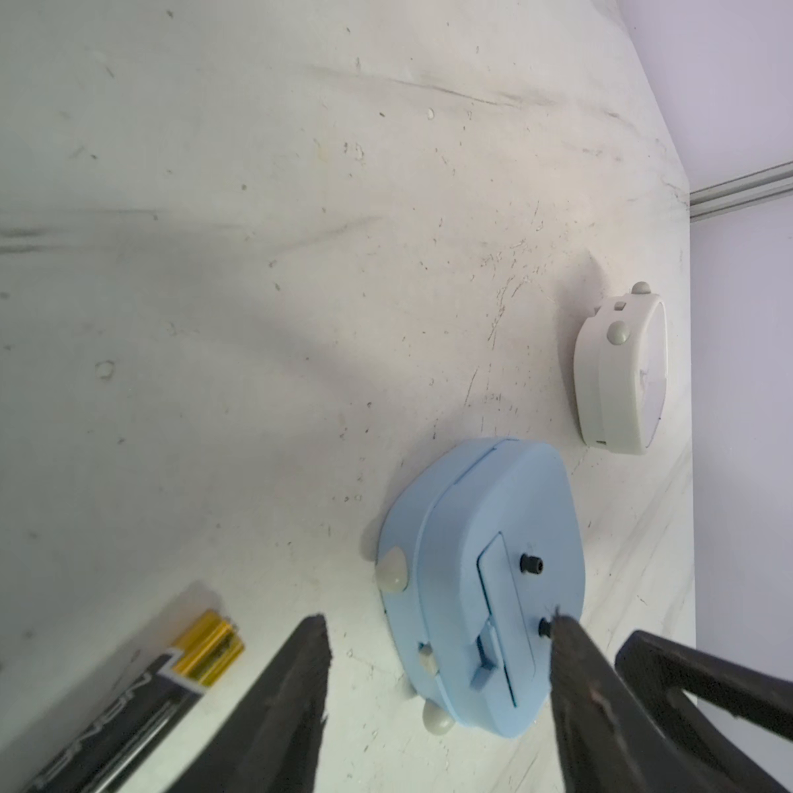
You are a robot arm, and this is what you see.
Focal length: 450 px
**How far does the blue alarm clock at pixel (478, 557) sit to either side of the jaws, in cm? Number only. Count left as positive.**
-1.2

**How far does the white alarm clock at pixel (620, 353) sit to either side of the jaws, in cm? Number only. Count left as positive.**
-10.5

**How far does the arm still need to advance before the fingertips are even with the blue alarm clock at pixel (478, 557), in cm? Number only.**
4.7

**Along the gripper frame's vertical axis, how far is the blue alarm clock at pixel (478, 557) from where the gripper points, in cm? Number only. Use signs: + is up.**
-2.6

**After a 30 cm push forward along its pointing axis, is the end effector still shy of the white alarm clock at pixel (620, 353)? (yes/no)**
No

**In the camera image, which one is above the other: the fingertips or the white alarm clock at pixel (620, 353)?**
The white alarm clock at pixel (620, 353)

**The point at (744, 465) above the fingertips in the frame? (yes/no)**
Yes

